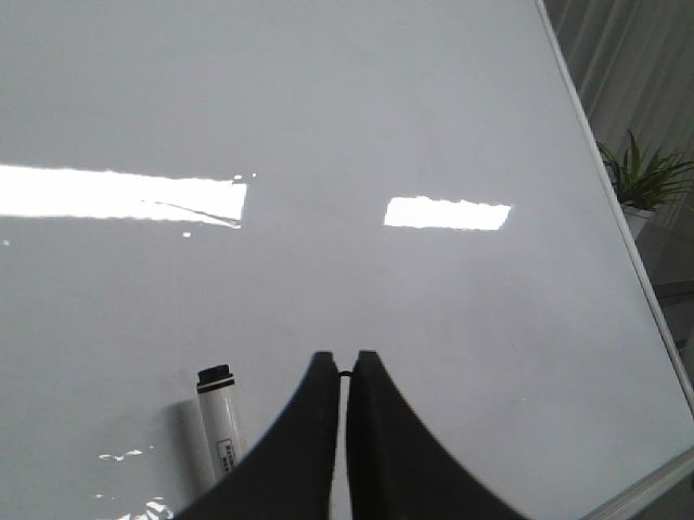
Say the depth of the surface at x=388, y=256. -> 13.8in.
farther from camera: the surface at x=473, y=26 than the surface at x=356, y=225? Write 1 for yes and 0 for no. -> 1
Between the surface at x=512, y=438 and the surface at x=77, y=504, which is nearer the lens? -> The surface at x=77, y=504 is closest.
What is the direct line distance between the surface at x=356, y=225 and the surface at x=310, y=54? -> My estimate is 4.9in.
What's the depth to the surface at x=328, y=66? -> Its depth is about 14.7in.
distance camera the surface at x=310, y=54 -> Somewhere near 14.4in.
